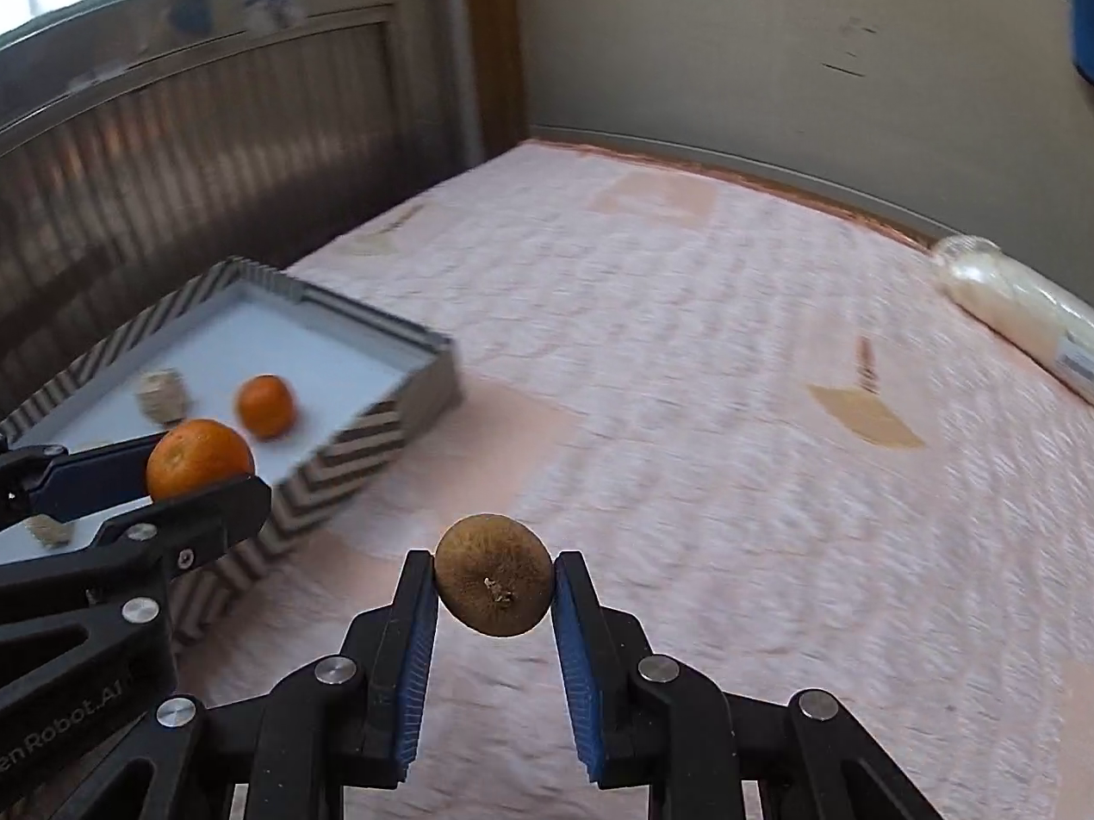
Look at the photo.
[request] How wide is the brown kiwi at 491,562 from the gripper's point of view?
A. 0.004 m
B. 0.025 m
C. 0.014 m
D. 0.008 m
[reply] B
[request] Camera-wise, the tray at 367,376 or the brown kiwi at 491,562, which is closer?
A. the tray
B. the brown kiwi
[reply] B
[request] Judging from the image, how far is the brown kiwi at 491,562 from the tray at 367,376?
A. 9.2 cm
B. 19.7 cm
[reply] B
